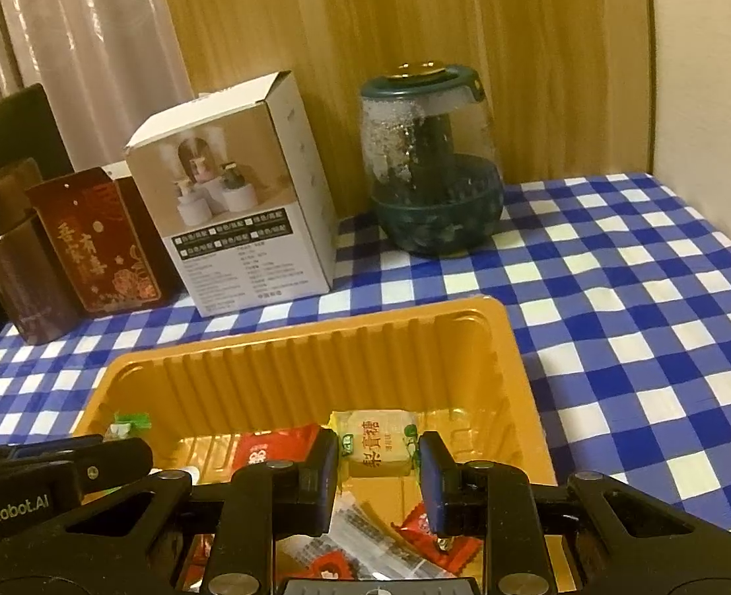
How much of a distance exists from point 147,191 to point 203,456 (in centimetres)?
22.4

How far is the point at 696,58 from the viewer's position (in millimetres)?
373

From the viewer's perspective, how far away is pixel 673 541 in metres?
0.057

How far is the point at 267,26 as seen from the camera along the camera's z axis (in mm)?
432

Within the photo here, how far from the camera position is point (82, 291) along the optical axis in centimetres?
48.0

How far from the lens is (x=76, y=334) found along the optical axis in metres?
0.484

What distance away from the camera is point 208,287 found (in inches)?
17.47

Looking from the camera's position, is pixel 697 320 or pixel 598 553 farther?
pixel 697 320

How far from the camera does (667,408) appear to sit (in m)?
0.264

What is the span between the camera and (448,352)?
0.291 metres

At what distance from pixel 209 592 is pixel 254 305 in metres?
0.411

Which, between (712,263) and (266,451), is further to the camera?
(712,263)

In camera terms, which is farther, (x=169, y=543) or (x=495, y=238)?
(x=495, y=238)

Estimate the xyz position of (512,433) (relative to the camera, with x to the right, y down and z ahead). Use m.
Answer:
(0.067, 0.062, 0.213)

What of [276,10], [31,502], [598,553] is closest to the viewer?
[598,553]

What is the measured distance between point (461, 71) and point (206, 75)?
0.258 meters

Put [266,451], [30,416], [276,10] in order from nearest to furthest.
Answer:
[266,451], [30,416], [276,10]

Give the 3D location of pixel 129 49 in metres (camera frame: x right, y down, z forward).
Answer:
(-0.667, -0.708, 1.162)

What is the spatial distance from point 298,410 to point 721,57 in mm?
480

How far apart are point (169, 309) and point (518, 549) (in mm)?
481

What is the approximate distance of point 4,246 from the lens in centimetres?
42.1

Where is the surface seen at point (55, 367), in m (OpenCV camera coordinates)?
(-0.324, 0.069, 0.440)

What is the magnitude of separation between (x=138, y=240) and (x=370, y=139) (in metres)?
0.243
